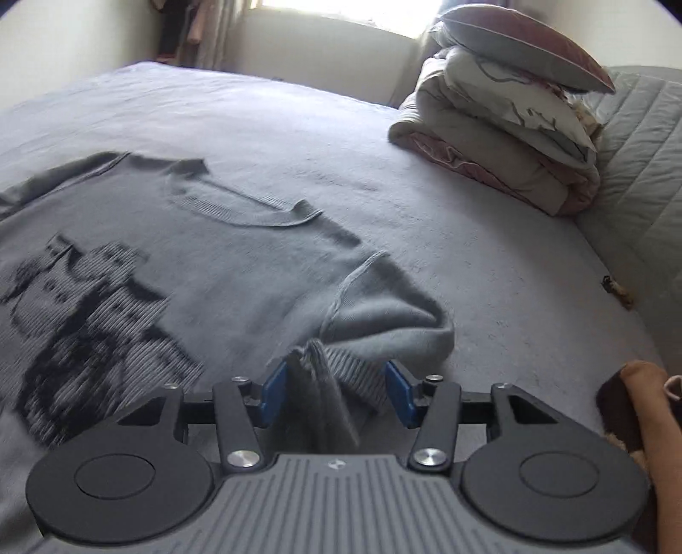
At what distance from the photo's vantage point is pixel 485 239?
1.304 feet

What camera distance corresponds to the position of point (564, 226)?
23.15 inches

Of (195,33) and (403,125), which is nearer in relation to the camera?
(403,125)

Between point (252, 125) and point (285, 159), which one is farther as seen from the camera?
point (252, 125)

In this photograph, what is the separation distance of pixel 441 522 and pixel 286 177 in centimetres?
40.4

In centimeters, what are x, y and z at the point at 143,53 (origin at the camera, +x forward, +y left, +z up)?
(151.1, 143.6, 173.9)

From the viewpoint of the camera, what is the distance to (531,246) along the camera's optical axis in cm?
43.3

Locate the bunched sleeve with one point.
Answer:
[383,323]

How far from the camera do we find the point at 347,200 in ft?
1.228

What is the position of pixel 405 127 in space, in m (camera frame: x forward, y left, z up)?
(0.658, -0.158, 0.374)

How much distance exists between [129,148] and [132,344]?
0.378m

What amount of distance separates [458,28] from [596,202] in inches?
20.94

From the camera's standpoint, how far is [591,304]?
350 mm

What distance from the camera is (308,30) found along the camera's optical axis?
1.704 meters

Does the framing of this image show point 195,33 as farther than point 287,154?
Yes

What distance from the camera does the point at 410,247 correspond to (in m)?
0.325

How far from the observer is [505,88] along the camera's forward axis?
0.473m

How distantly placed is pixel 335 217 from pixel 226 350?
0.203m
